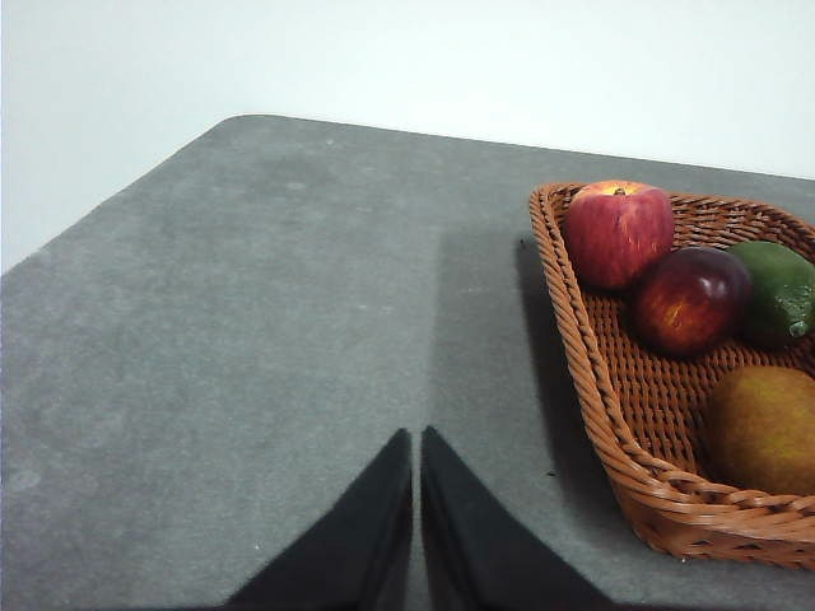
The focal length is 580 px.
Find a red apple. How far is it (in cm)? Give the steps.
Position in the image: (620, 232)
Edges: (618, 181), (618, 289)
Apparent span = 289 - 181 = 108 px
Real span: about 7.2 cm
Depth = focal length * real span / apparent span = 580 * 7.2 / 108 = 38.7 cm
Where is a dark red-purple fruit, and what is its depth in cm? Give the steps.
Position in the image: (690, 299)
Edges: (660, 260), (721, 340)
Apparent span = sqrt((721 - 660)^2 + (340 - 260)^2) = 101 px
Real span: about 5.5 cm
Depth = focal length * real span / apparent span = 580 * 5.5 / 101 = 31.6 cm
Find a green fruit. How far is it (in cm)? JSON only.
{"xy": [779, 290], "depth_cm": 33.2}
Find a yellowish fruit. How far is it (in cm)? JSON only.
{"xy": [764, 427], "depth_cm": 23.9}
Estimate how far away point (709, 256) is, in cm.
32.4
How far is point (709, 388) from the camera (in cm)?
32.2
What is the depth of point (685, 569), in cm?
23.6
